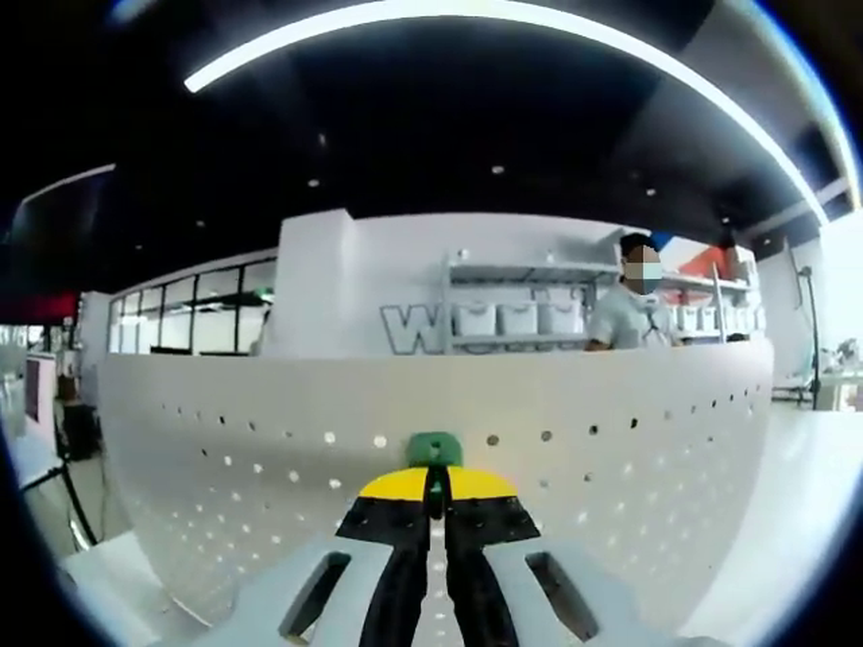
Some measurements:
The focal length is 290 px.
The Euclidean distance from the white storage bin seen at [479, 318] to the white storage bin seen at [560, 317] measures 62.5 cm.
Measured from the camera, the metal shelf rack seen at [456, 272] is 222.9 cm away.
